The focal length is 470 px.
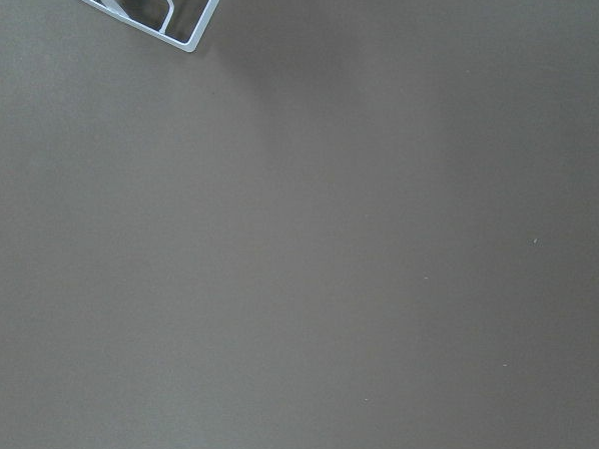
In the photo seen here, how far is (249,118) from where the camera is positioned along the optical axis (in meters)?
0.386

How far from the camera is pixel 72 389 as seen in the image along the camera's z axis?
1.257ft

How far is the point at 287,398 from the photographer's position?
1.221ft

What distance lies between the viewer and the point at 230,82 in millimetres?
389

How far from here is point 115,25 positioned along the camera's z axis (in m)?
0.398

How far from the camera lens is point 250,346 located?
14.82 inches

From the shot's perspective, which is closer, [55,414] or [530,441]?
[530,441]

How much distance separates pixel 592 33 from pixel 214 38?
1.005 feet

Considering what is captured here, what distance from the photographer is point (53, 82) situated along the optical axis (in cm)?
39.8

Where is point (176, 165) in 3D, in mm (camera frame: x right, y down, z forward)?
(-102, -49, 388)

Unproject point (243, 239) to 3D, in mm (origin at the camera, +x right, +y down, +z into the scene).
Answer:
(-45, 12, 381)

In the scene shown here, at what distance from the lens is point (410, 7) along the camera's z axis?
383 mm

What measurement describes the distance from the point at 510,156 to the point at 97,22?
360mm

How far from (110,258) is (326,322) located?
0.185 m

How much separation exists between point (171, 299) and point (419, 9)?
31.2cm

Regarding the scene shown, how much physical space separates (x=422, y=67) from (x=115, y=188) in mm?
271

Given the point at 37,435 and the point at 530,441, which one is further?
the point at 37,435

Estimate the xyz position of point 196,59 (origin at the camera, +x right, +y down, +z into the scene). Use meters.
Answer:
(-0.086, -0.137, 0.392)

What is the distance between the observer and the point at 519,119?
14.68 inches

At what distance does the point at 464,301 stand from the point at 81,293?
31.2 centimetres
